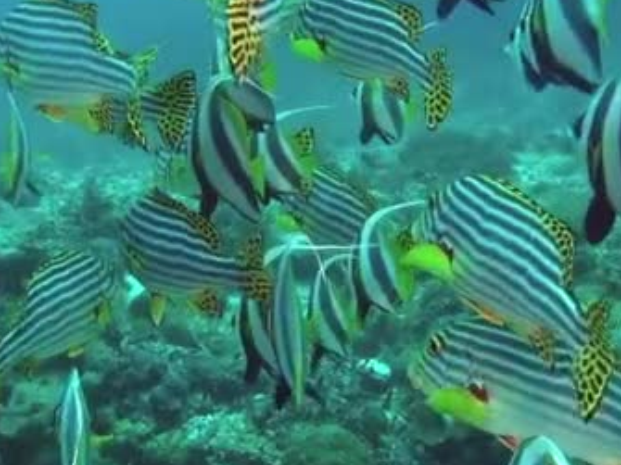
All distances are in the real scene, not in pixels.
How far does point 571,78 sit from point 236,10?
1.15m

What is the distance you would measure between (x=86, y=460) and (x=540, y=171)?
13.2m

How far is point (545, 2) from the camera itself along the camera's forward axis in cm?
349

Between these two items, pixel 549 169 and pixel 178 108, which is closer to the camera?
pixel 178 108

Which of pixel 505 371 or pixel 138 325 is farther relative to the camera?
pixel 138 325

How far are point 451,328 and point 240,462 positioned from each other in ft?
10.1

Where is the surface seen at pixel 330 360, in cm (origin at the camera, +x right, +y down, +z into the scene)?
(15, 99, 810)

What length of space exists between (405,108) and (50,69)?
192cm

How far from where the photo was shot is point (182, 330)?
9074mm

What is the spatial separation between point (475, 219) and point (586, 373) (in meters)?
0.62

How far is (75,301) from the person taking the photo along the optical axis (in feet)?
16.3

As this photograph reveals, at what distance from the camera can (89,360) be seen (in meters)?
7.65

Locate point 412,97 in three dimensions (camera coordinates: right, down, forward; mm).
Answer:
(526, -702, 5426)

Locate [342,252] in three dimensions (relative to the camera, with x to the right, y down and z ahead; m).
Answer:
(0.16, 0.11, 5.47)

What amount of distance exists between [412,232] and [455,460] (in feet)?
10.1

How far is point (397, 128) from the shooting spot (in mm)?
5712

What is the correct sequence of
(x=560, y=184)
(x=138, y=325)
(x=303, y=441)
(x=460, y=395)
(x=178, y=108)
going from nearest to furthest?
(x=460, y=395)
(x=178, y=108)
(x=303, y=441)
(x=138, y=325)
(x=560, y=184)

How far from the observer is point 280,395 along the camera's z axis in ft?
13.7

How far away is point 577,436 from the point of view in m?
3.70

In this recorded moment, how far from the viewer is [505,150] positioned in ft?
55.9

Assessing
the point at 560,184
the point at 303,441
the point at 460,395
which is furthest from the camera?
the point at 560,184

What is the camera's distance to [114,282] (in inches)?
204

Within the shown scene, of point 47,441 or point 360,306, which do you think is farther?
point 47,441
